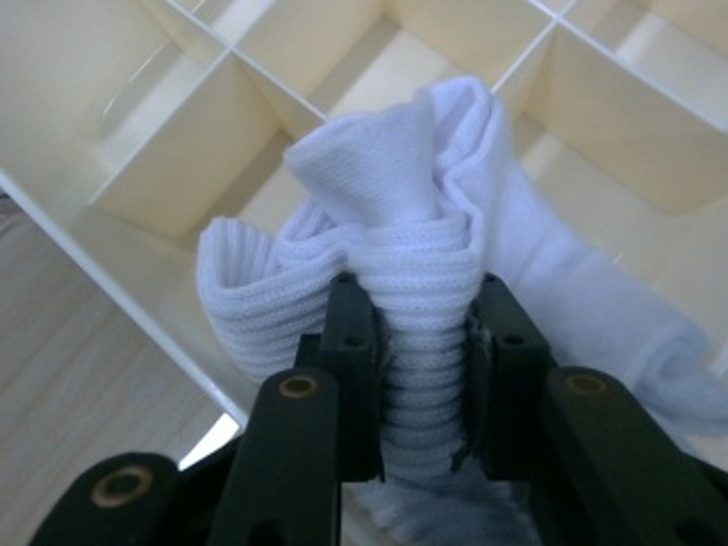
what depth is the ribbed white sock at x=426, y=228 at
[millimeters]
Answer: Roughly 87 mm.
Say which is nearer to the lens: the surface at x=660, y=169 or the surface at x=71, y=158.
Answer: The surface at x=660, y=169.
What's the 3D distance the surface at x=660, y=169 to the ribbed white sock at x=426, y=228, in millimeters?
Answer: Roughly 95 mm.
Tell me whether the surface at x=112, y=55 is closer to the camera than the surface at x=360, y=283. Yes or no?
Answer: No.
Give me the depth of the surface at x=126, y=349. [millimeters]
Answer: Roughly 177 mm.
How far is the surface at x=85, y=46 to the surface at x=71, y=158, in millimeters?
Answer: Roughly 41 mm.
